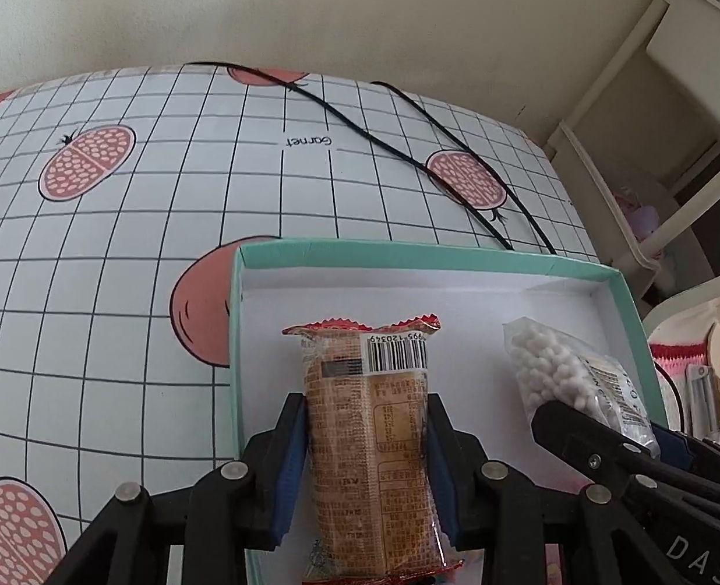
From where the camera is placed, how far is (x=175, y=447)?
11.4cm

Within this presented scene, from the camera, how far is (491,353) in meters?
0.167

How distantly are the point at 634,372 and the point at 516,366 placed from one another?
118mm

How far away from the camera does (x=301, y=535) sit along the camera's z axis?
0.108 meters

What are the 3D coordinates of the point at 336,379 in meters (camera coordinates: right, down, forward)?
(-0.008, 0.028, 0.112)

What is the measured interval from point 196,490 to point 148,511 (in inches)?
0.53

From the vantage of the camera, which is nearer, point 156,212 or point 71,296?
point 71,296

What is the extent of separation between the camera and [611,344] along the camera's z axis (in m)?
0.198

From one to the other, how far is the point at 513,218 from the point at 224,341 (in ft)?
0.675

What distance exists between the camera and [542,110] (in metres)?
0.370

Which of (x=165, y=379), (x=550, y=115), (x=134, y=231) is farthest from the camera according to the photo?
(x=550, y=115)

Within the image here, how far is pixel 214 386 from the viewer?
0.130 metres

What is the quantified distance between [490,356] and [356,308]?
7.1cm

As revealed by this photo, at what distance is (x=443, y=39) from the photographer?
0.301 m

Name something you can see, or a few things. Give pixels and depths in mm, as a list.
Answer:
- teal-rimmed box (421, 256): 157 mm
- wrapped snack bar (371, 454): 103 mm

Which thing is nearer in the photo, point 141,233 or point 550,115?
point 141,233

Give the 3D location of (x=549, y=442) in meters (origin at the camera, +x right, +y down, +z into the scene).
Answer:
(0.075, 0.059, 0.119)

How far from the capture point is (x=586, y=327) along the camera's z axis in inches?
7.80
